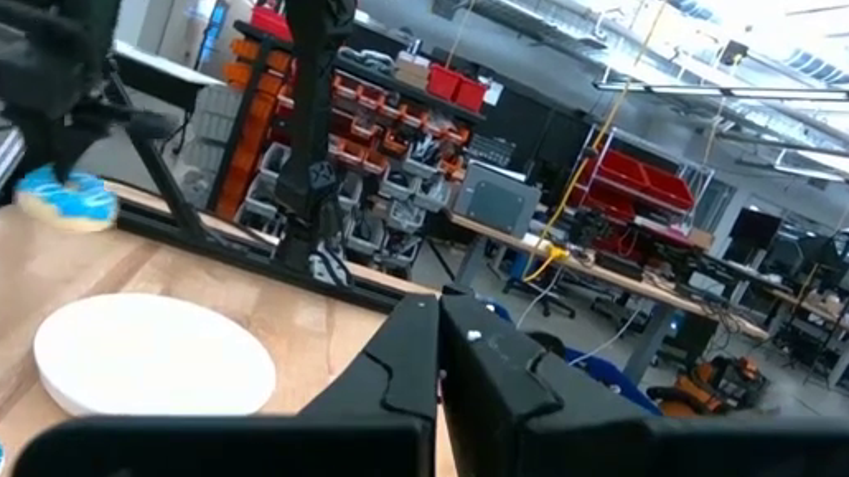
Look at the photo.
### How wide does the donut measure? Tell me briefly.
The breadth of the donut is about 5.0 centimetres.

